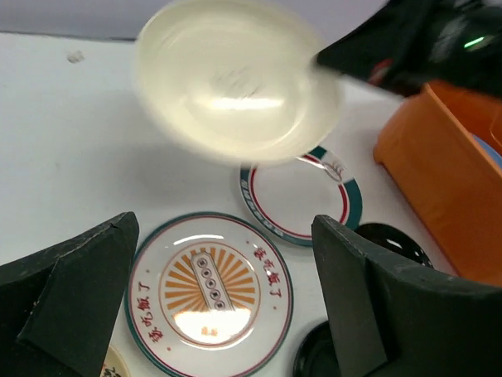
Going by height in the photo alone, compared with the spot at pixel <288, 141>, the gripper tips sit lower.
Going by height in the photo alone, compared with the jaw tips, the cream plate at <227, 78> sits higher.
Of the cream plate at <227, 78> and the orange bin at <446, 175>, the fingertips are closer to the cream plate.
